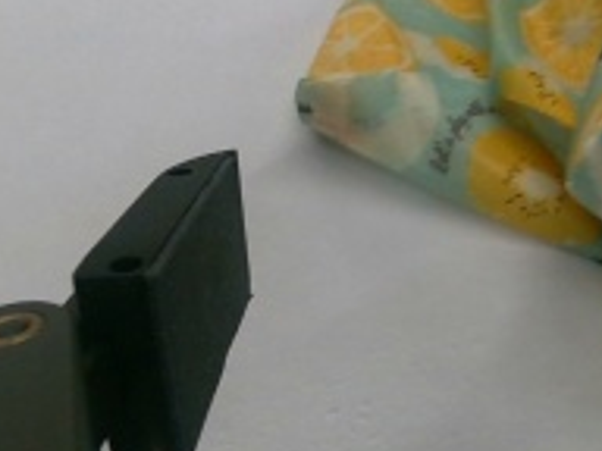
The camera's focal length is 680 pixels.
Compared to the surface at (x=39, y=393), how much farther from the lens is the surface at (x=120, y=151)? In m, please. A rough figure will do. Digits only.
0.16
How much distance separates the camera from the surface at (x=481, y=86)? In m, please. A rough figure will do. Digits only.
0.22
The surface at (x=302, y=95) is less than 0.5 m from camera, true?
yes
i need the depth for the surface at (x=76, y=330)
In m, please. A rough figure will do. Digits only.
0.08
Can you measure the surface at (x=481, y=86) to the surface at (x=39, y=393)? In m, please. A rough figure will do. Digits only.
0.19
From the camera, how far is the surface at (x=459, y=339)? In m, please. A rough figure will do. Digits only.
0.19
